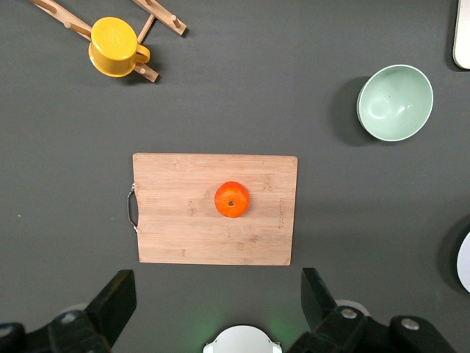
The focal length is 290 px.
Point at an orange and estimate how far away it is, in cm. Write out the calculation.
Position in the image: (232, 196)
Opposite edges: (232, 181), (232, 217)
Size in the image = 217 - 181 = 36 px
Real size: about 7.0 cm
Distance = focal length * real size / size in the image = 290 * 7.0 / 36 = 56.4 cm
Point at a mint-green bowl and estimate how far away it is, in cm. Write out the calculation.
Position in the image: (395, 98)
Opposite edges: (370, 77), (420, 127)
Size in the image = sqrt((420 - 370)^2 + (127 - 77)^2) = 71 px
Real size: about 13.1 cm
Distance = focal length * real size / size in the image = 290 * 13.1 / 71 = 53.5 cm
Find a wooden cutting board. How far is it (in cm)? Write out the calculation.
Position in the image: (181, 229)
Opposite edges: (138, 207), (293, 210)
Size in the image = sqrt((293 - 138)^2 + (210 - 207)^2) = 155 px
Real size: about 32.5 cm
Distance = focal length * real size / size in the image = 290 * 32.5 / 155 = 60.8 cm
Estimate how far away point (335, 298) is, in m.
0.653
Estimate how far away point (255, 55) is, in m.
0.541
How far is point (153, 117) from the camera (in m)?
0.564
